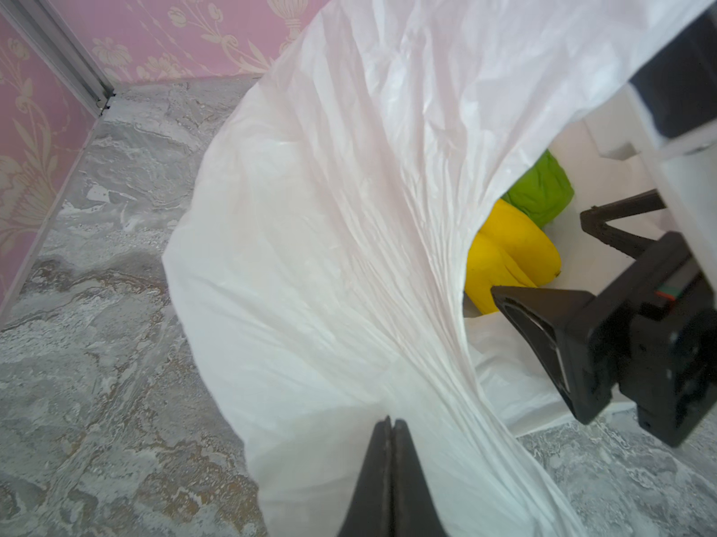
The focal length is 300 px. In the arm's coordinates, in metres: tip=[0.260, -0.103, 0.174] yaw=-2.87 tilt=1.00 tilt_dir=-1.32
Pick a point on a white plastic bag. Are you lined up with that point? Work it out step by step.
White plastic bag: pixel (364, 157)
Spot straight below the gripper: (384, 448)
Gap right in the picture ≈ -0.010 m
Gap up in the picture ≈ 0.091 m
Picture right, in the arm's axes = (cos(yaw), sin(yaw)) = (cos(-2.87), sin(-2.87)) = (-0.963, -0.268)
Picture up, in the arm's axes = (-sin(yaw), cos(yaw)) = (0.268, -0.963)
Move = gap right × picture right + gap up × picture up = -0.010 × (-0.963, -0.268) + 0.091 × (0.268, -0.963) = (0.034, -0.085) m
Goal = tip + move = (0.260, -0.103) + (0.034, -0.085) = (0.294, -0.188) m
Length of the move = √(0.034² + (-0.085)²) = 0.092 m
Lined up (within 0.02 m)? 0.092 ≥ 0.02, so no
